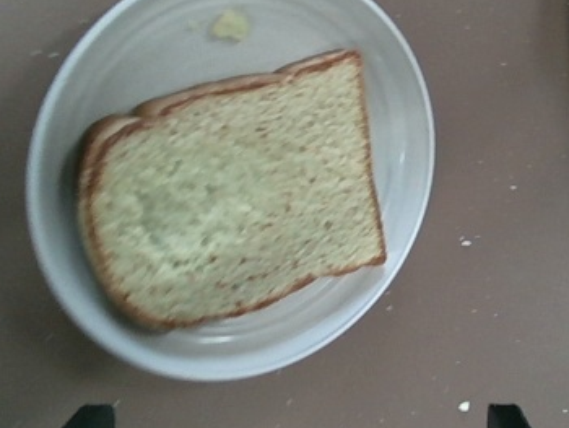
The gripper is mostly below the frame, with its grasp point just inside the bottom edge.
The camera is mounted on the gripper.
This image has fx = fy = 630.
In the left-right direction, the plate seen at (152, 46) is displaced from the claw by 72 millimetres left.
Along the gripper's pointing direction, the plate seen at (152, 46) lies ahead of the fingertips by 115 millimetres.
